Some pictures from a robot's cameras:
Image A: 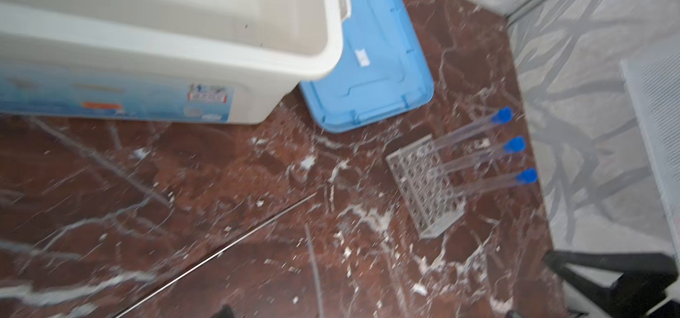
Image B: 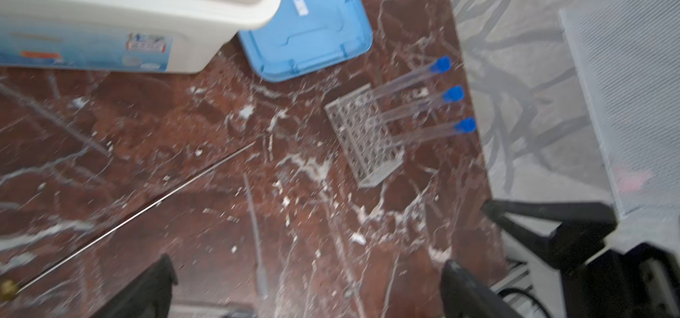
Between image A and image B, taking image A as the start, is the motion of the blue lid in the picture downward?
No
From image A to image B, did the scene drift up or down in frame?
Up
